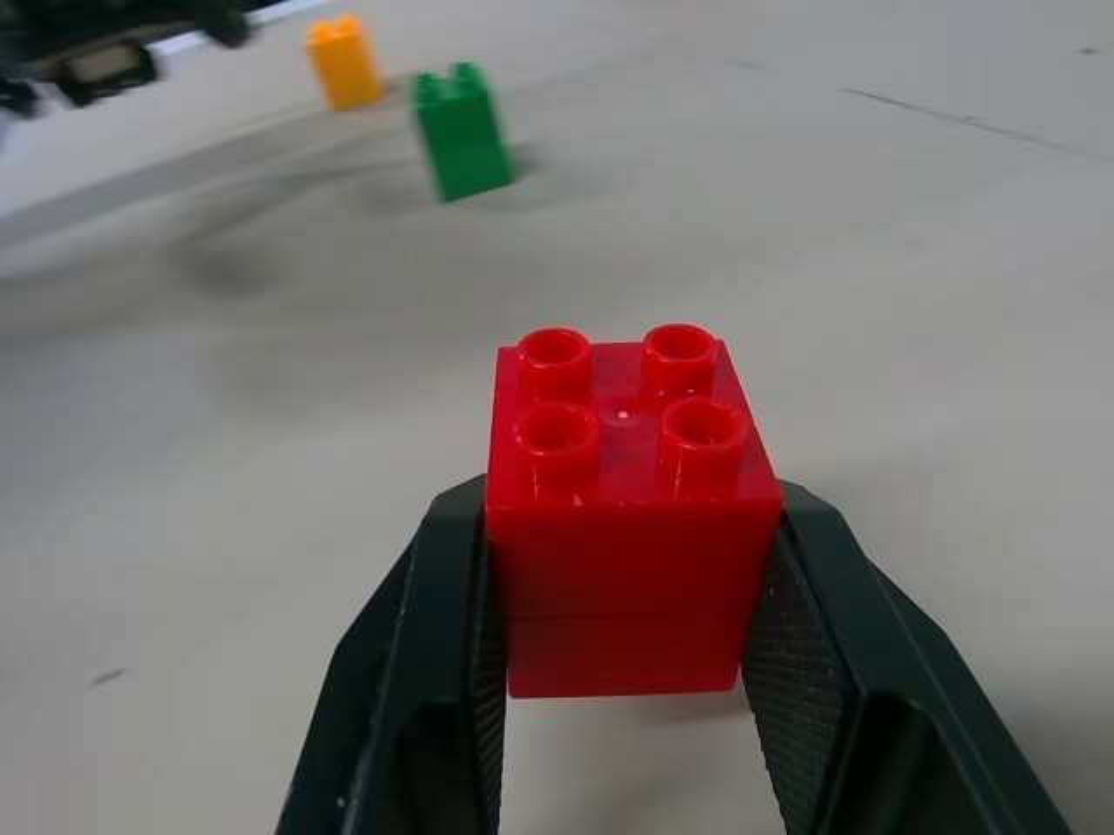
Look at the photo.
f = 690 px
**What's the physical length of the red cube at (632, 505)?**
1.7 inches

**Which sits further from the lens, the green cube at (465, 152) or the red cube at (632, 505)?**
the green cube

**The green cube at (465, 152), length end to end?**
1.7 inches

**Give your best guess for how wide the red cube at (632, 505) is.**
1.2 inches

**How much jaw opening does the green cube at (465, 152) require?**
1.1 inches

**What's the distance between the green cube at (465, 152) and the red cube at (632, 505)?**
8.7 inches

